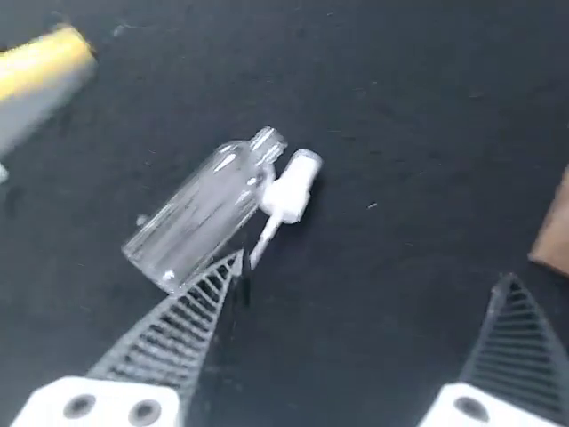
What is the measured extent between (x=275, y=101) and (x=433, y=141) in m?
0.11

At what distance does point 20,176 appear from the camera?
308mm

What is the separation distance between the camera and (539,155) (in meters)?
0.23

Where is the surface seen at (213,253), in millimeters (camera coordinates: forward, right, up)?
(240, -39, -26)

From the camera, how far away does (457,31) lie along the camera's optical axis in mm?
271

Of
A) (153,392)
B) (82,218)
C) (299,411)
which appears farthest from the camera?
(82,218)

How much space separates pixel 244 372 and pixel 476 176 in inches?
6.65

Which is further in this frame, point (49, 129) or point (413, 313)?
point (49, 129)

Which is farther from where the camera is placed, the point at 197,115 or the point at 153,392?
the point at 197,115

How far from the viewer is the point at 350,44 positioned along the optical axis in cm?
28.7

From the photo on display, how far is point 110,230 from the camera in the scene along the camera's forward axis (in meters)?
0.27

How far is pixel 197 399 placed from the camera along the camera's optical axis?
8.5cm

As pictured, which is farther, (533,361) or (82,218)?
(82,218)

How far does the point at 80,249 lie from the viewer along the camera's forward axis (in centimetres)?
27.2

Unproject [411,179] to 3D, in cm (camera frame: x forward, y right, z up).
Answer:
(23.8, 7.8, 1.8)

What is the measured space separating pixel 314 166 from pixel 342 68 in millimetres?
82

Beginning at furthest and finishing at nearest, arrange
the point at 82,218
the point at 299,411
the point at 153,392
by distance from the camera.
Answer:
the point at 82,218
the point at 299,411
the point at 153,392

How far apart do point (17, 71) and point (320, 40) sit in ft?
0.68

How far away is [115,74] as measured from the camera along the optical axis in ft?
1.07

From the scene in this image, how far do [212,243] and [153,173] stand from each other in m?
0.08

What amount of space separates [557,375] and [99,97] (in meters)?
0.34

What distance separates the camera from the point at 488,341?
0.301 ft

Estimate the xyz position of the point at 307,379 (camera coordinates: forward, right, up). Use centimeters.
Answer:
(21.0, 1.4, -8.8)
